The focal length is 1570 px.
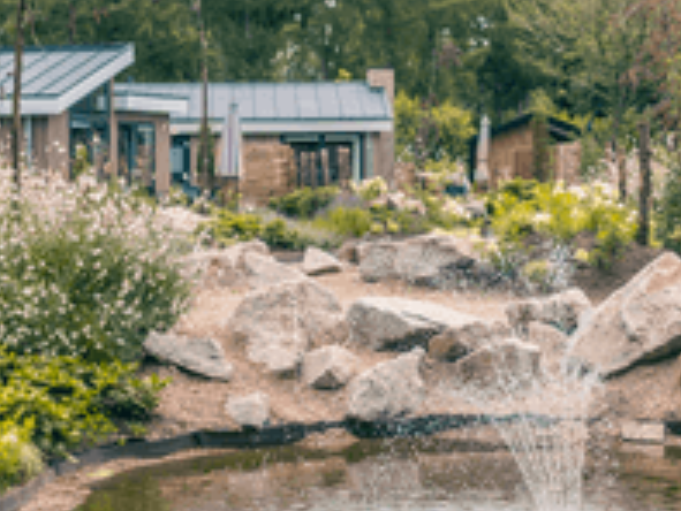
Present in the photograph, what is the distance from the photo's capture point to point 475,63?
51.9 m

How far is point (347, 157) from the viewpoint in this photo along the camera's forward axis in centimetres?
3892

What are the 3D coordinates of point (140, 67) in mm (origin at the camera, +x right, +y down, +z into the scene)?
(-6066, -5806, 49482)

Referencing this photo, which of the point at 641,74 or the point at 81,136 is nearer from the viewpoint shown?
the point at 81,136

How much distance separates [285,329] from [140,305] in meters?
1.95

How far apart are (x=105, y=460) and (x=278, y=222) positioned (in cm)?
1231

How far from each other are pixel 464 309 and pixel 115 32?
111 ft

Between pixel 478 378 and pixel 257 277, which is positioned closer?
pixel 478 378

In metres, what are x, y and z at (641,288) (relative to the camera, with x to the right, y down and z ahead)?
(2.62, 0.29, 13.46)

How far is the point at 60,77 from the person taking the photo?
28.0 metres

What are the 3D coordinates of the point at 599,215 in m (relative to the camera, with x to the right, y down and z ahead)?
(2.99, -0.46, 17.90)

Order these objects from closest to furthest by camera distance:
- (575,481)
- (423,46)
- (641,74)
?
(575,481) < (641,74) < (423,46)

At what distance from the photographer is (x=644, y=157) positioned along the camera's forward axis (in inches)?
721

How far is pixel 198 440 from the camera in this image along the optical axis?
11.7 m

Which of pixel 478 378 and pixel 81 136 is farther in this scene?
pixel 81 136

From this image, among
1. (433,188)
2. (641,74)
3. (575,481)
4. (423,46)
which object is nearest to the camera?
(575,481)

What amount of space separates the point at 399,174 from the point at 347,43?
20.3 m

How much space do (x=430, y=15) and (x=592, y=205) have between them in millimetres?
33213

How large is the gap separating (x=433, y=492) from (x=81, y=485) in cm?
224

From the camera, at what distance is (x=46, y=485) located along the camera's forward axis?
1016 cm

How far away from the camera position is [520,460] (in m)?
10.8

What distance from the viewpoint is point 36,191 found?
12.8 meters

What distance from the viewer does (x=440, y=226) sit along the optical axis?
75.1ft
